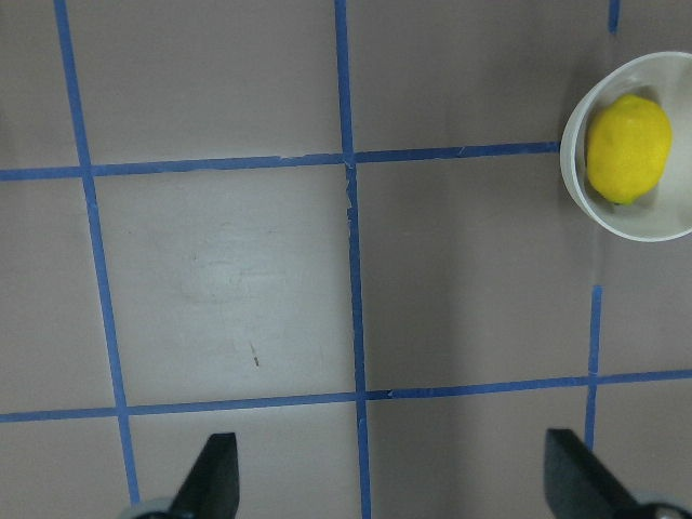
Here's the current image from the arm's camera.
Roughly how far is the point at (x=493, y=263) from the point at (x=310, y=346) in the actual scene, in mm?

198 millimetres

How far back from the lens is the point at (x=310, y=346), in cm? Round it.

50 centimetres

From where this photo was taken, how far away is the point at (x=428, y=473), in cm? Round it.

53 centimetres

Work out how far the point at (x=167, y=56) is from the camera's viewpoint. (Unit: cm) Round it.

44 centimetres

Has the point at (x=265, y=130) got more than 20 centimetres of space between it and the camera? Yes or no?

Yes

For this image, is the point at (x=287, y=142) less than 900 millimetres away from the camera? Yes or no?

Yes

